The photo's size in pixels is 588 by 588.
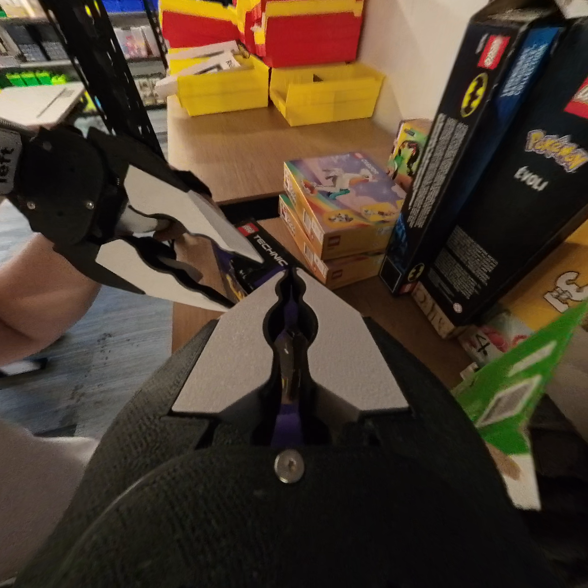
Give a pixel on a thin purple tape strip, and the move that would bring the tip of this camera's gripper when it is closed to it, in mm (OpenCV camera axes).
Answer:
[288, 420], offset (-3, 100, 17)

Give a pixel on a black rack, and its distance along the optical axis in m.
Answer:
[105, 63], 0.260 m

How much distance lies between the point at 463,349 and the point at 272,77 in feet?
3.091

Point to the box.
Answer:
(264,251)

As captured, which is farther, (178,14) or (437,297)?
(178,14)

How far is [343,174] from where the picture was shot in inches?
14.80

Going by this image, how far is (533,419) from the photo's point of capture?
0.166 meters

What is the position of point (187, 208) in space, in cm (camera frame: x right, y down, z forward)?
(-6.8, -5.5, 15.8)

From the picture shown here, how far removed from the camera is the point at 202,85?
0.740 meters

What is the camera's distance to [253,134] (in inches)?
27.72

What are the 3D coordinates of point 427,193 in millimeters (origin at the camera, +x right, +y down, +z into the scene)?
(131, -99, 242)

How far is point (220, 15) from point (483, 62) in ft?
4.161

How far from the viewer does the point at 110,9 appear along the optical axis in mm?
3500

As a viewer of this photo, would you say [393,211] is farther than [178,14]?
No

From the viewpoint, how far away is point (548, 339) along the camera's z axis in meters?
0.122

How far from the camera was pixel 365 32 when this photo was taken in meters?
0.736

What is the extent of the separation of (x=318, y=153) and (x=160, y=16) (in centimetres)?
91.4

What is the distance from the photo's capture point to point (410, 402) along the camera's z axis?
0.066 metres

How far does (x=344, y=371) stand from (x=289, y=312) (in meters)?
0.084

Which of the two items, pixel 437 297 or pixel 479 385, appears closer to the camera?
pixel 479 385
